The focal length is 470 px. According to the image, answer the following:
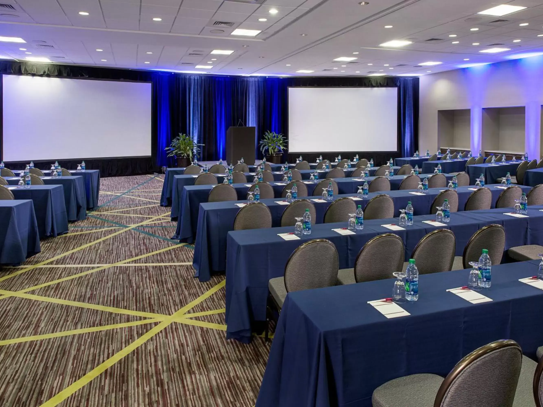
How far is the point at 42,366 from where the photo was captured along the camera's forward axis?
355 cm

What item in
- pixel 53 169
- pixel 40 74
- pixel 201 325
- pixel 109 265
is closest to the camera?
pixel 201 325

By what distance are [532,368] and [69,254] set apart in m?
6.02

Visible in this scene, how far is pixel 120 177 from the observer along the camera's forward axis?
16.5 metres

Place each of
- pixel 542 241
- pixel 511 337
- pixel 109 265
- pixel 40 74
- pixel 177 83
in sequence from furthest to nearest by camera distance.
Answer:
pixel 177 83 > pixel 40 74 > pixel 109 265 > pixel 542 241 > pixel 511 337

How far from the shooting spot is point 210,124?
754 inches

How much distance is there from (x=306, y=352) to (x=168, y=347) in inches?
74.4

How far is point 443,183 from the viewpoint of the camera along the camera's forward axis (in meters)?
8.71

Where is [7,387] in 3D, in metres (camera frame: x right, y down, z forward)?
(-1.81, 1.26, 3.24)

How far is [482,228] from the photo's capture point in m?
3.75

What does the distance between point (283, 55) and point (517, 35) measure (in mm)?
5931

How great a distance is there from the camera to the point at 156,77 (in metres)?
17.6

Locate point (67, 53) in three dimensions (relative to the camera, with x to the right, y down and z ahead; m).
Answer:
(-5.56, -4.09, 12.85)

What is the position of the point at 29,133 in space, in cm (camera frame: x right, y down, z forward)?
(-766, -222, 1497)

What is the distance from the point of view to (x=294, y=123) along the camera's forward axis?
765 inches

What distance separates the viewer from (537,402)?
1.92 meters

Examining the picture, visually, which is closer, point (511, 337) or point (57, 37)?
point (511, 337)

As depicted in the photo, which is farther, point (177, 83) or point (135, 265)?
point (177, 83)

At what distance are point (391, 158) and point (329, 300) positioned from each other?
1595 centimetres

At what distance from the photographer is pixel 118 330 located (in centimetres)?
417

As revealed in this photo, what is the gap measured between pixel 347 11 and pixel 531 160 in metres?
6.76

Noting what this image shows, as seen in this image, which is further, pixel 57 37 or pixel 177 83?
pixel 177 83

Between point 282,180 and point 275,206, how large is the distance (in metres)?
3.19
